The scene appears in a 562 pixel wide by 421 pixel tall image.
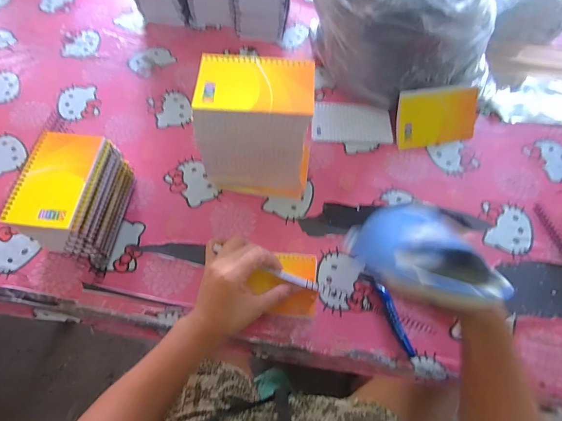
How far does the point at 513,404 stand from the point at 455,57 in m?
0.461

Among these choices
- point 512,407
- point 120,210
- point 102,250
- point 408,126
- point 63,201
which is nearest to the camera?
point 512,407

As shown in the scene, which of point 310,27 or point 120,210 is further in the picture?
point 310,27

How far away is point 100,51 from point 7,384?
3.965 ft

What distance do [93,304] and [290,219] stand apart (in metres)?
0.288

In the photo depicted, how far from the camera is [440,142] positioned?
567 mm

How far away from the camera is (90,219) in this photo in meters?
0.386

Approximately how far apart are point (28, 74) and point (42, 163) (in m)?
0.333

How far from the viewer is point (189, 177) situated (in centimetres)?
51.3

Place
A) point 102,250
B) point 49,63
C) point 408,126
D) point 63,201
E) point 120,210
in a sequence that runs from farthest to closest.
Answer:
1. point 49,63
2. point 408,126
3. point 120,210
4. point 102,250
5. point 63,201

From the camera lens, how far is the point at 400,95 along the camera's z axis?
0.525 meters

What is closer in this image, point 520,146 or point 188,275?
point 188,275

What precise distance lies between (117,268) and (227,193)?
18.6cm

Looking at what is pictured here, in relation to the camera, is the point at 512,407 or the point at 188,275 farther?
the point at 188,275

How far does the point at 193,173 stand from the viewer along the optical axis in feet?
1.695

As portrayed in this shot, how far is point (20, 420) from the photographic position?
1051 millimetres

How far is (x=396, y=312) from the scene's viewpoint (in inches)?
16.41

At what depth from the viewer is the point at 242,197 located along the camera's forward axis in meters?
0.499

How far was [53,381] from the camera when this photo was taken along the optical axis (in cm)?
112.6

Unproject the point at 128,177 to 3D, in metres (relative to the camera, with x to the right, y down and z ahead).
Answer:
(-0.223, -0.047, 0.474)

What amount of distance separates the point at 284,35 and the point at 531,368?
67.0 centimetres

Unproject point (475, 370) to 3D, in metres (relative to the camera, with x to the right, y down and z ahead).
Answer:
(0.194, 0.160, 0.332)

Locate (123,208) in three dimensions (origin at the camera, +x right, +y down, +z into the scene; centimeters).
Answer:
(-23.0, -0.2, 47.1)
